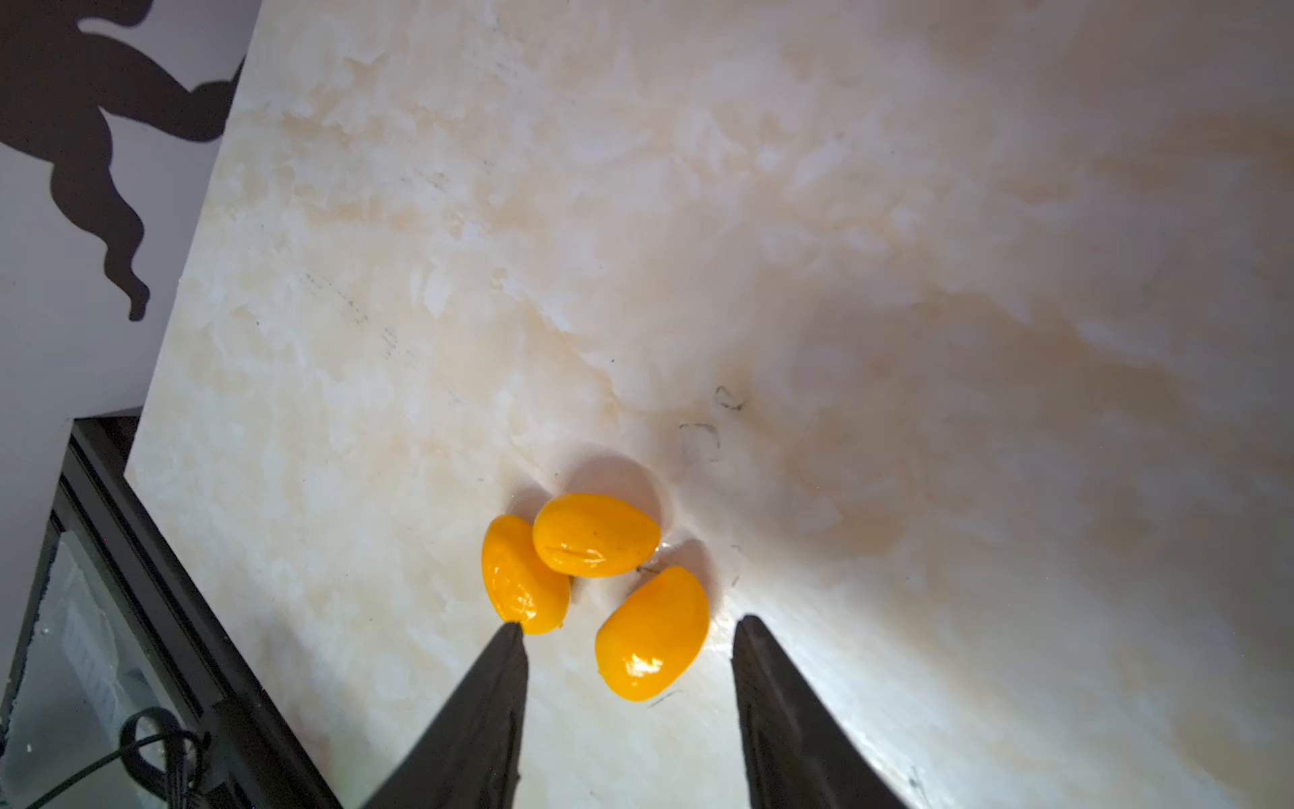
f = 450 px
How long is it, the orange @ 649,642 in inches?
1.5 inches
